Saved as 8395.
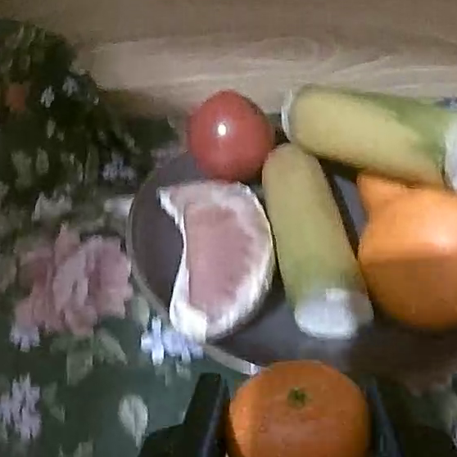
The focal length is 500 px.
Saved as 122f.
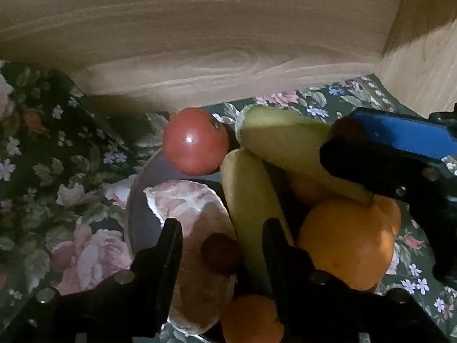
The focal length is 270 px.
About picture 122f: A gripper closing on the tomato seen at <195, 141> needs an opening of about 4.7 cm.
